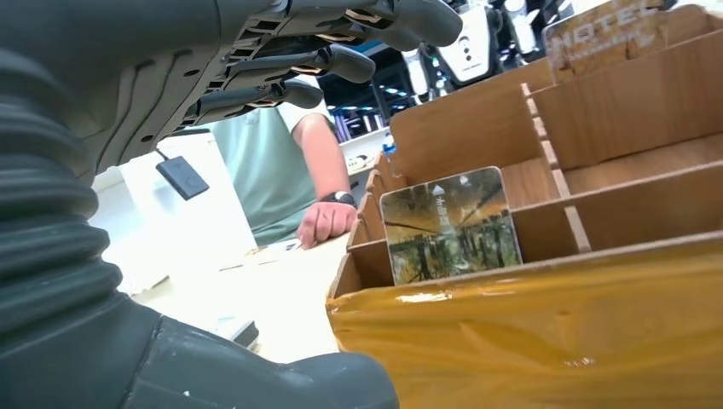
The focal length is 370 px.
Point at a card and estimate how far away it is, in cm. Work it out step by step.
Location: (445, 216)
Endpoints: (387, 239), (510, 214)
Size in pixels = √((510 − 387)² + (239 − 214)²) = 126 px
Physical size ≈ 5.3 cm
Distance = focal length × physical size ÷ size in pixels = 370 × 5.3 ÷ 126 = 15.6 cm
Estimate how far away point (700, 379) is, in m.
0.112
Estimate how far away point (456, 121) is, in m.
0.260
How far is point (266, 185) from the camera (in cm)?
95.5
